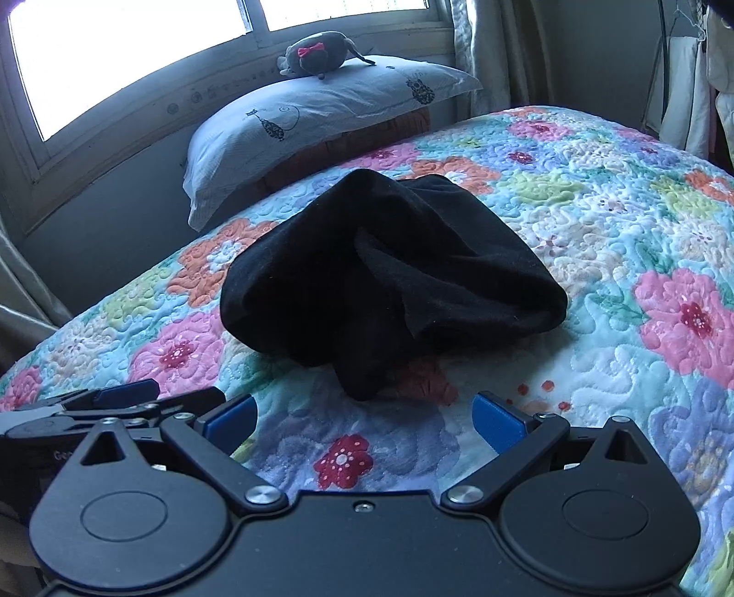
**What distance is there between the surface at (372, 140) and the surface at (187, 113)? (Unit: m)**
Approx. 0.493 m

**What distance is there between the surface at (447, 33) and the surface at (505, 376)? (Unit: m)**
Approx. 1.271 m

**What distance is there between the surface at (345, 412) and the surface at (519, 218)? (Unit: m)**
Approx. 0.309 m

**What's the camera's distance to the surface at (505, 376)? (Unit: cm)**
Approx. 23.8 cm

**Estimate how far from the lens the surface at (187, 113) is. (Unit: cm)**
Approx. 67.9 cm

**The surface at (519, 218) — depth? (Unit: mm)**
Approx. 379 mm

